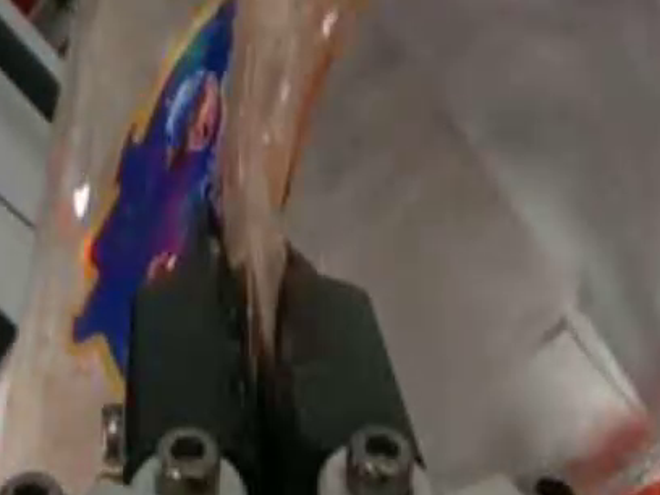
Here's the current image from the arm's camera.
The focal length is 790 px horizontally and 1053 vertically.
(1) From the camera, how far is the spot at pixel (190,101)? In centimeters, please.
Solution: 15 cm
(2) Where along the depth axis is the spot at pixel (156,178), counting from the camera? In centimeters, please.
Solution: 15 cm
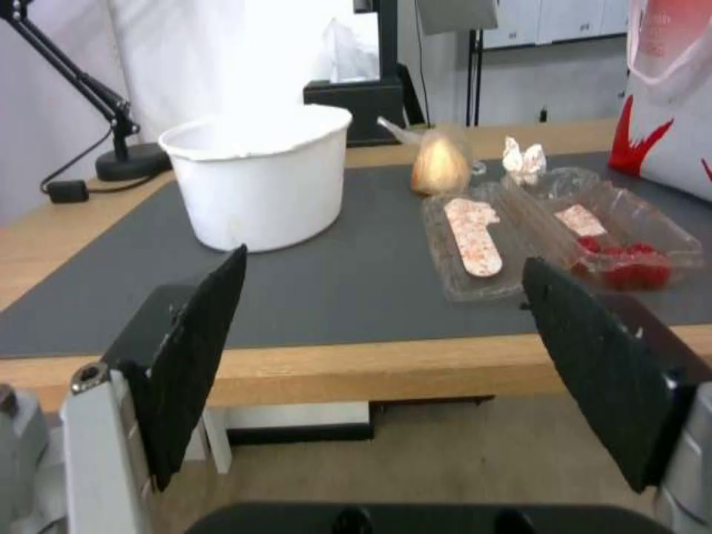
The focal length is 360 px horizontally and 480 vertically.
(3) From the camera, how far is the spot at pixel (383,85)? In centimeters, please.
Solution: 70 cm
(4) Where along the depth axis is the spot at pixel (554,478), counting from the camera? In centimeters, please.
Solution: 112 cm
